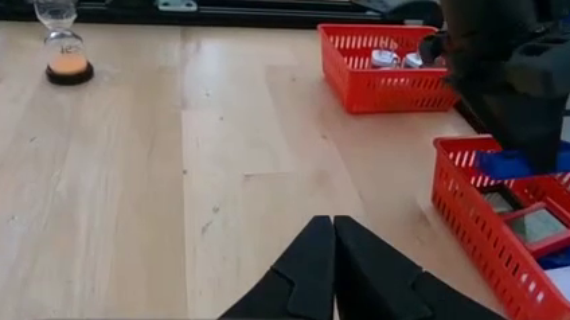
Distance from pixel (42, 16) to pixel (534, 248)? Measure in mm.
459 millimeters
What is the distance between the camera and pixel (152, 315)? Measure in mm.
260 millimeters
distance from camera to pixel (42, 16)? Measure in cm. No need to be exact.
41 centimeters
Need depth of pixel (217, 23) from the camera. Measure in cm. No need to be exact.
60 centimeters
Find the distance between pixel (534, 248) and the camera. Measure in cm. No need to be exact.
30 centimeters
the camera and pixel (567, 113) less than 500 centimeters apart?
yes
